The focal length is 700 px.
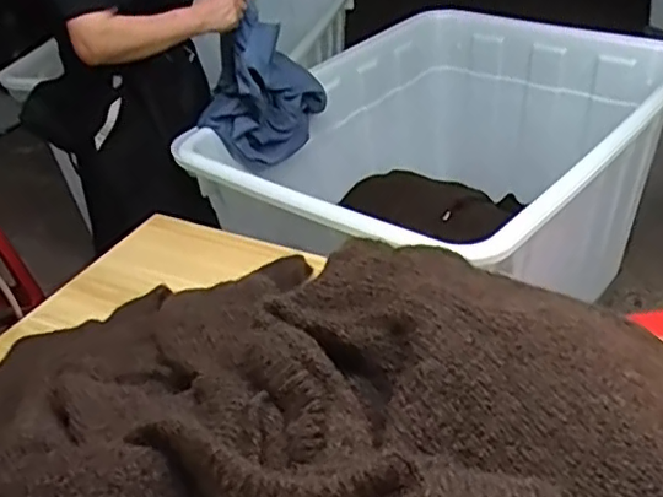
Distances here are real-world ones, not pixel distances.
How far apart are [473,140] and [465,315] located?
137.6 centimetres

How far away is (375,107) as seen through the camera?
172.2 centimetres

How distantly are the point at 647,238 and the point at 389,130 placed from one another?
1.064 metres

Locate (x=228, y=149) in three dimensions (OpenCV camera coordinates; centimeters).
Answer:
(-20.8, -20.2, 144.5)

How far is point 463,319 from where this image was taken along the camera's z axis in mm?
485

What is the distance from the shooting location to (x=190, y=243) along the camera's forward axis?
45.33 inches

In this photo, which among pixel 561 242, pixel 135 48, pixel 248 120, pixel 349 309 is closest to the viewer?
pixel 349 309

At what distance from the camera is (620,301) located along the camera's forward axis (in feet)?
6.315

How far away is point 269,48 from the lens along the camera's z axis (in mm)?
1368

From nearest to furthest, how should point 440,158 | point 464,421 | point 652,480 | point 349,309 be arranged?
1. point 652,480
2. point 464,421
3. point 349,309
4. point 440,158

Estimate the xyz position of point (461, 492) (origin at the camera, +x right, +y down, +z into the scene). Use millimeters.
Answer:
(69, 130, 361)

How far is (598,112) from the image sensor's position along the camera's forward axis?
1.652 metres

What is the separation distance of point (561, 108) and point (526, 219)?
759mm

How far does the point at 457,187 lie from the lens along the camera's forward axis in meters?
1.785

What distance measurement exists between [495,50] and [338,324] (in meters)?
1.441

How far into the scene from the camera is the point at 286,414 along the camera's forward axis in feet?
1.592

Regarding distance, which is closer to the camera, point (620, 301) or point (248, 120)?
point (248, 120)

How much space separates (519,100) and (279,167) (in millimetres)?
667

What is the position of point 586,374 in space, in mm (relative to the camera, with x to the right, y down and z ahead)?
(157, 78, 421)

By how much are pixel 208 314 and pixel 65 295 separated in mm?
504

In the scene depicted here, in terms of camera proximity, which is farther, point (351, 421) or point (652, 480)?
point (351, 421)

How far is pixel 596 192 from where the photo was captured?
1322 mm

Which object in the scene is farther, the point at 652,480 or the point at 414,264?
the point at 414,264
